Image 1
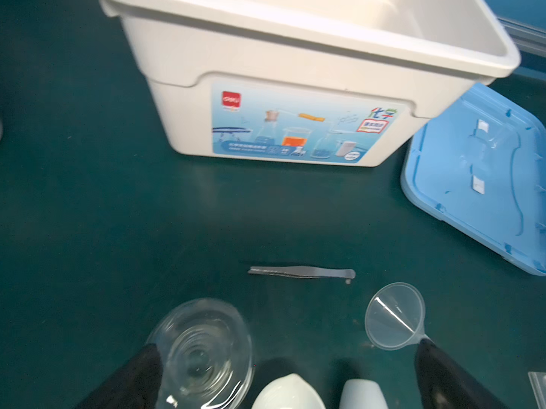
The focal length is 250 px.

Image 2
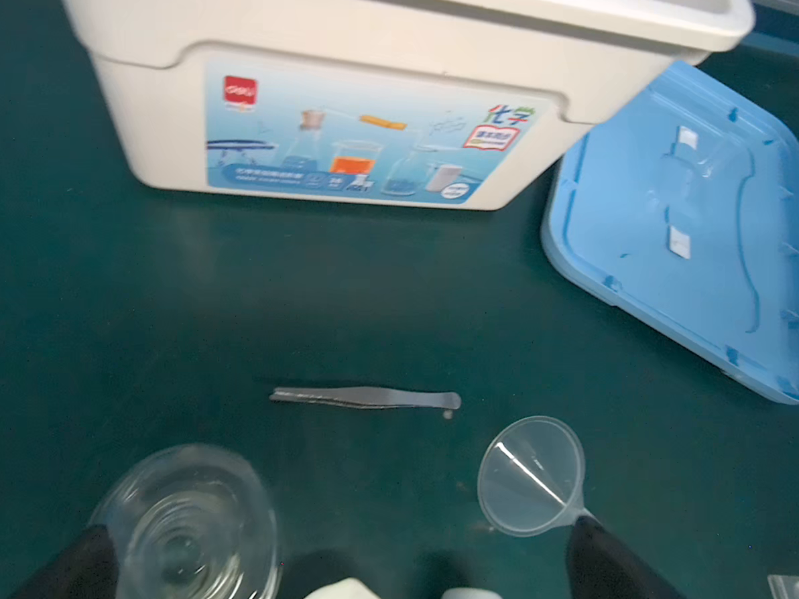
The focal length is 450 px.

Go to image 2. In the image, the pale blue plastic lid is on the right.
